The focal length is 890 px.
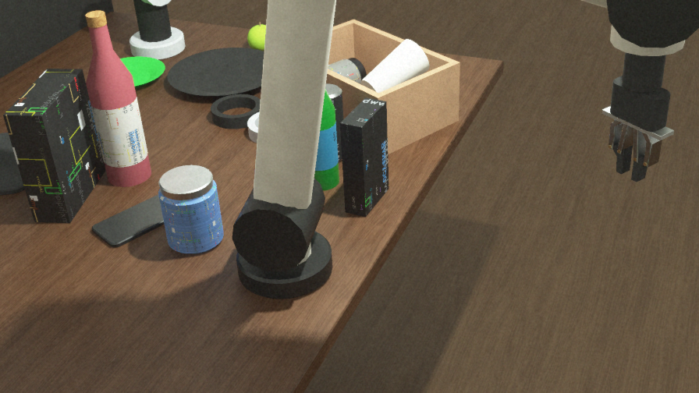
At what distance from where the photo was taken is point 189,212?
1.313m

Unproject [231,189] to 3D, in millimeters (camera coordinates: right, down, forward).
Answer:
(-202, -11, 1512)

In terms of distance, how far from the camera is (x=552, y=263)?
100.07 inches

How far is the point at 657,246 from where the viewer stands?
2.589m

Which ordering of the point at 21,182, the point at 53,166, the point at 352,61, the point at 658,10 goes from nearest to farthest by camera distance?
1. the point at 658,10
2. the point at 53,166
3. the point at 21,182
4. the point at 352,61

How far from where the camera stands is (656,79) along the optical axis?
1.023 m

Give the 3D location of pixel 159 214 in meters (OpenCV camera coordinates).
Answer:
(-0.309, 0.030, 1.443)

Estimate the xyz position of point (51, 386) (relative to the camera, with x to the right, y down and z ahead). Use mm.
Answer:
(-383, 244, 1137)

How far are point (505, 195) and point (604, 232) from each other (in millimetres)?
344

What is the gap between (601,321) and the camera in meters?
2.328

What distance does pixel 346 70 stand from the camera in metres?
1.735

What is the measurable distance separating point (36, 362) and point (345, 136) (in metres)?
0.546

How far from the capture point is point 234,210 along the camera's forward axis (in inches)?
57.46

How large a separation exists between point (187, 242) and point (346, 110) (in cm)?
41.7

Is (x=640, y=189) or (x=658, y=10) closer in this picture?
(x=658, y=10)

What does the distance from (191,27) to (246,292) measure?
1039mm

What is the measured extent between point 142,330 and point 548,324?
1.378m

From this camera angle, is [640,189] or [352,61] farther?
[640,189]

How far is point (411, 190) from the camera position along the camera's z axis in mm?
1484

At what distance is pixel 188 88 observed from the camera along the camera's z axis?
1.826 meters

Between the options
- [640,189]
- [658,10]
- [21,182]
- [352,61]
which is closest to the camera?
[658,10]

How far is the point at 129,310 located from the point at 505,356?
4.037 ft

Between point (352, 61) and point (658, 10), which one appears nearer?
point (658, 10)
